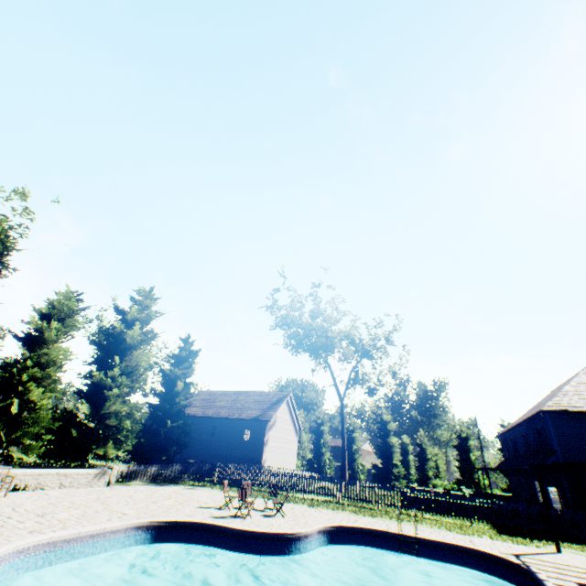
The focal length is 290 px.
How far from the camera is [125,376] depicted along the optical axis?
798 inches

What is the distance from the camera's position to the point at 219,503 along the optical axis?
1530cm

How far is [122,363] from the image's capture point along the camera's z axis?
21781mm

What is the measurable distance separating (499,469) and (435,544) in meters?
21.8

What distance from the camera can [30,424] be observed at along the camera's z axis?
15.4 metres

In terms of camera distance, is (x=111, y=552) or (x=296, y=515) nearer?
(x=111, y=552)

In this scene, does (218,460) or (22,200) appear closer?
(22,200)

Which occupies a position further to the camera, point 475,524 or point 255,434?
point 255,434

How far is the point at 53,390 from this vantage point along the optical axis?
17.5 m

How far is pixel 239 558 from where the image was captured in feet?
34.2

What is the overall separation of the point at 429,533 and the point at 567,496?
12.8 m

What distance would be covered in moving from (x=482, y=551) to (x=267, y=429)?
27.3 m

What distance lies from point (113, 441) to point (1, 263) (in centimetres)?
1320

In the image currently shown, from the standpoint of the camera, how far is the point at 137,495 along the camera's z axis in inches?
590

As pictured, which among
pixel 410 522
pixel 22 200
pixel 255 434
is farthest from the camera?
pixel 255 434

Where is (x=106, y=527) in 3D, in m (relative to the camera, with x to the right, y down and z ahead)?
(-5.94, 7.49, 9.34)

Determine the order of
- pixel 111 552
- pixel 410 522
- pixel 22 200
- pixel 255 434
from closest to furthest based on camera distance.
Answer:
pixel 111 552 → pixel 410 522 → pixel 22 200 → pixel 255 434

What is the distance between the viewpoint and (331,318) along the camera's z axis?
3366 centimetres

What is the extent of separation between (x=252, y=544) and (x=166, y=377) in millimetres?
20093

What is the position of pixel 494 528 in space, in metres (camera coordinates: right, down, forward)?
(10.92, 12.76, 15.85)

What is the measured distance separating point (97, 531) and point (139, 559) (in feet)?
7.22

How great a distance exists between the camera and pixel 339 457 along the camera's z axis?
7288 cm

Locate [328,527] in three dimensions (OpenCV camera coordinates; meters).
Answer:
(1.53, 10.21, 12.73)
